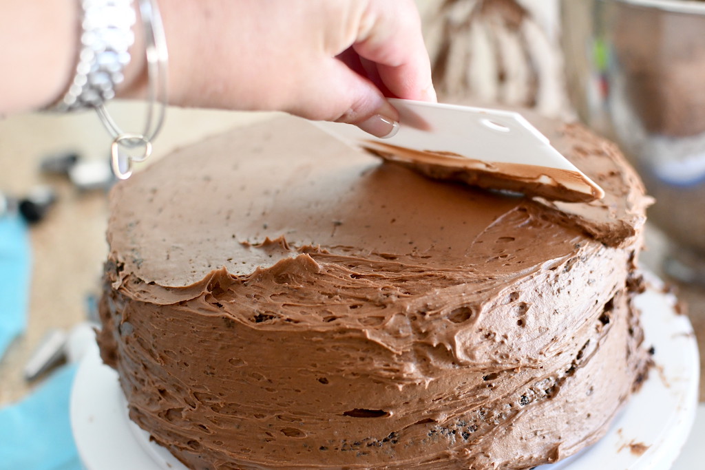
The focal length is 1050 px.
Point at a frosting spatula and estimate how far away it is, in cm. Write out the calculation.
Location: (475, 151)
Edge pixels: (317, 123), (602, 191)
Span in pixels = sqrt((602 - 317)^2 + (191 - 123)^2) = 293 px
Real span: about 12.0 cm
Depth = focal length * real span / span in pixels = 1050 * 12.0 / 293 = 43.0 cm
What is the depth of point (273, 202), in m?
0.48
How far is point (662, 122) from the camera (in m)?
0.57
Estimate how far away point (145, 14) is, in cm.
35.3
